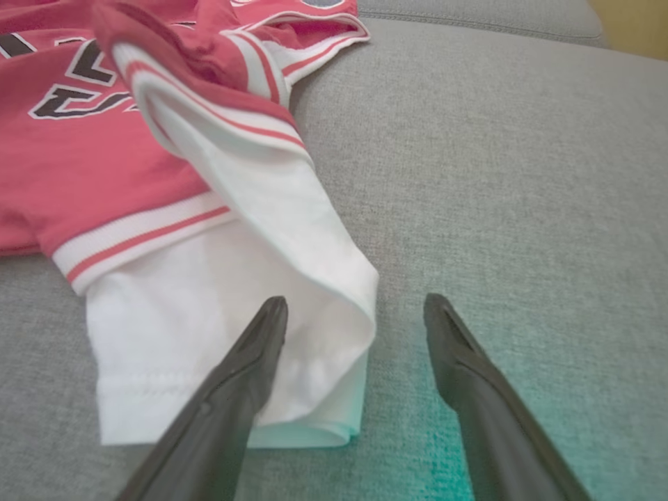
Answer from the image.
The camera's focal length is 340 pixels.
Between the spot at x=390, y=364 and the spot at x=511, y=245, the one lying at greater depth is the spot at x=511, y=245.
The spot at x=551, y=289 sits one hundred twenty-three millimetres from the camera.
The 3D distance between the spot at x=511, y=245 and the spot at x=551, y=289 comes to twenty-three millimetres.
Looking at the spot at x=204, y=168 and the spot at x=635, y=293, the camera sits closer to the spot at x=204, y=168.
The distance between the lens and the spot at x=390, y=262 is one hundred thirty millimetres.
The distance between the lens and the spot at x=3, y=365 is one hundred nine millimetres.
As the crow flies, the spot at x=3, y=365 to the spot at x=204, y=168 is ninety-four millimetres.
